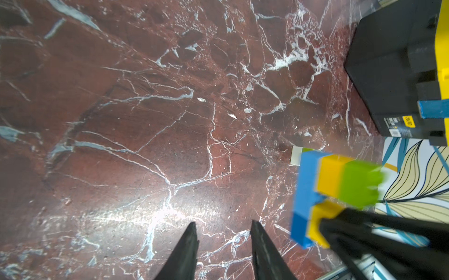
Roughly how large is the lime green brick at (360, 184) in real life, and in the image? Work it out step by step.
Actual size ≈ 3.9 cm
Edges: (354, 206), (367, 162)
Size in pixels = sqrt((367 - 354)^2 + (206 - 162)^2) = 46 px
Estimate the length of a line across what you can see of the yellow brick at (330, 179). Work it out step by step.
Actual size ≈ 3.9 cm
Edges: (326, 195), (338, 155)
Size in pixels = sqrt((338 - 326)^2 + (195 - 155)^2) = 42 px
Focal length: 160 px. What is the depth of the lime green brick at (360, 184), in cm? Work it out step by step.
Distance = focal length * actual size / size in pixels = 160 * 3.9 / 46 = 13.6 cm
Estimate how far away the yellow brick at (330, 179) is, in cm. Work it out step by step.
Distance = focal length * actual size / size in pixels = 160 * 3.9 / 42 = 14.9 cm
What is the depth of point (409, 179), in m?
0.524
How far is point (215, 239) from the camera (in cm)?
21.9
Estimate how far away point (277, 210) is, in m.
0.282
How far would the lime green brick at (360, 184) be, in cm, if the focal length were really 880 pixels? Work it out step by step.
Distance = focal length * actual size / size in pixels = 880 * 3.9 / 46 = 74.6 cm
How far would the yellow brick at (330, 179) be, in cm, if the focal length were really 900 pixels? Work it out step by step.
Distance = focal length * actual size / size in pixels = 900 * 3.9 / 42 = 83.6 cm
